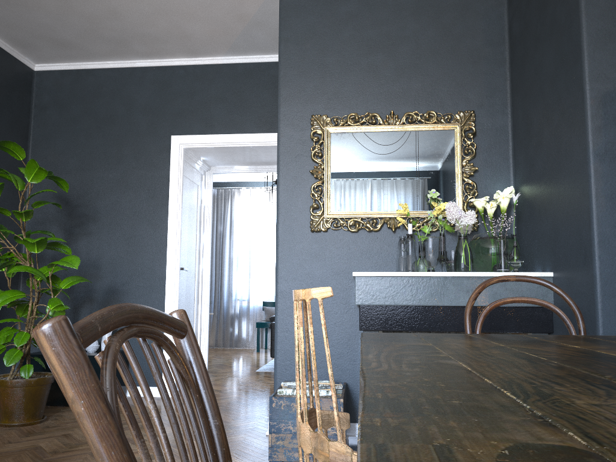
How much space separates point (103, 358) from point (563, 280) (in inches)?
96.8

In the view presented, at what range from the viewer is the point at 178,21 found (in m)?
4.21

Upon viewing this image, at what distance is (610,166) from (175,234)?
3.45m

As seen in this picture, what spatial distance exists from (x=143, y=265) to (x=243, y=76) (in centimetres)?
191

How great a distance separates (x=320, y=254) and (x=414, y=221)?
63cm

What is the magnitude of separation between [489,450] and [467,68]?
3.45 metres

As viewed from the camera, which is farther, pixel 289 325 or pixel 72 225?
pixel 72 225

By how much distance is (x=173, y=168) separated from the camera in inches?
186

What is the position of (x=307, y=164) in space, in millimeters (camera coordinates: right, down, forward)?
(-2, -489, 3478)

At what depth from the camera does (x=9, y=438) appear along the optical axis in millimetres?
3154

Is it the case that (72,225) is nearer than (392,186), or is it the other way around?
(392,186)

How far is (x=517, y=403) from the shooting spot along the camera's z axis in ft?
1.71

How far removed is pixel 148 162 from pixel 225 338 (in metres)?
4.94

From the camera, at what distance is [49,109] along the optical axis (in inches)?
195

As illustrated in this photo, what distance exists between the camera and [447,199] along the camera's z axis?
334 cm

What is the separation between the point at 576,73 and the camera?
92.8 inches

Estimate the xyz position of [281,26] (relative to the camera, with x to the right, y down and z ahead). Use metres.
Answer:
(-0.18, -1.44, 3.60)

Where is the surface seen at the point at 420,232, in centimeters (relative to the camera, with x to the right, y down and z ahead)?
(71, -4, 335)

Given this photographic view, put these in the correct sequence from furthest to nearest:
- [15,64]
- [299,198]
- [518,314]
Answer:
[15,64]
[299,198]
[518,314]

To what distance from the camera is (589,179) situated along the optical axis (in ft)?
7.30

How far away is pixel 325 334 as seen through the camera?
1.05 meters

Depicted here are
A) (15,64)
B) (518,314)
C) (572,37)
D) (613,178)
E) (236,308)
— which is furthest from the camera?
(236,308)

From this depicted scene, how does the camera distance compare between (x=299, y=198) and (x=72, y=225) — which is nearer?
(x=299, y=198)
